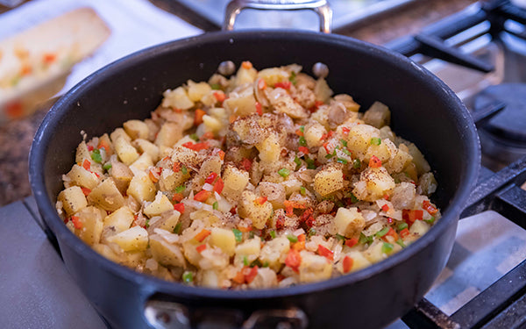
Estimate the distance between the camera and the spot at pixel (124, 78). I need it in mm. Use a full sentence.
Looking through the camera, the spot at pixel (124, 78) is about 561 mm away.
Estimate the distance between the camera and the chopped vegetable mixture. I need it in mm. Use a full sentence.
Looking through the camera, the chopped vegetable mixture is about 521 mm away.
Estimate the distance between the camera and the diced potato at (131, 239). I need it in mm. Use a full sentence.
Looking through the camera, the diced potato at (131, 239) is about 468 mm away.
